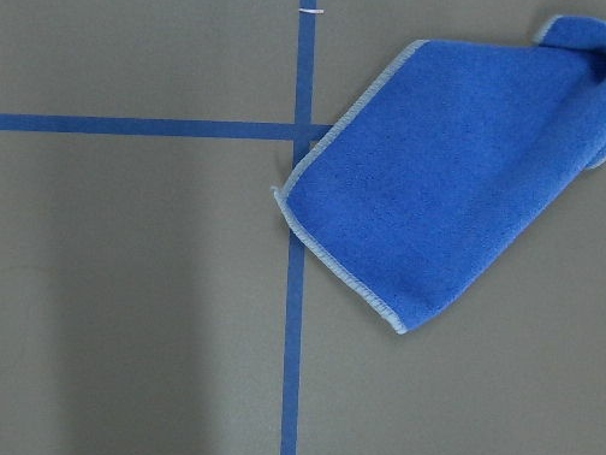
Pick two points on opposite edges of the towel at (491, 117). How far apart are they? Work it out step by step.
Physical size ≈ 20.2 cm
Endpoints: (335, 274), (591, 18)
Apparent size = √((591 - 335)² + (274 - 18)²) = 362 px
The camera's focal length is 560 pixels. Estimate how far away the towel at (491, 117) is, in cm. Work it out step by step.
Depth = focal length × physical size / apparent size = 560 × 20.2 / 362 = 31.2 cm
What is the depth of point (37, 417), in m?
0.357
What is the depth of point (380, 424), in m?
0.356
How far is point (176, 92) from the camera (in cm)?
34.2
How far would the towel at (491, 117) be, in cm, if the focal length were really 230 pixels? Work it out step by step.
Depth = focal length × physical size / apparent size = 230 × 20.2 / 362 = 12.8 cm
